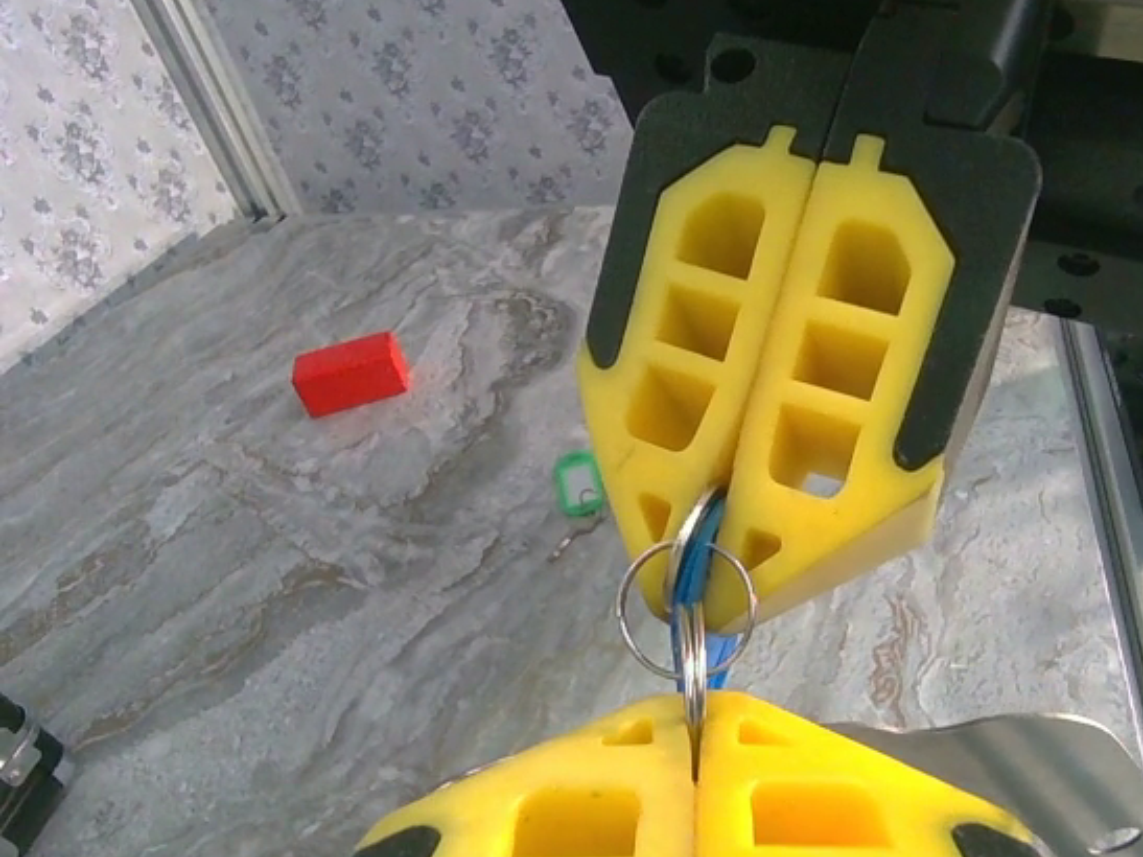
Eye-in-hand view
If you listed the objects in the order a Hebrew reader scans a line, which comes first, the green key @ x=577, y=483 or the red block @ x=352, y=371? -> the green key
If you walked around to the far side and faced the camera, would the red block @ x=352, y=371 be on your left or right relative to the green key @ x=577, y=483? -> right
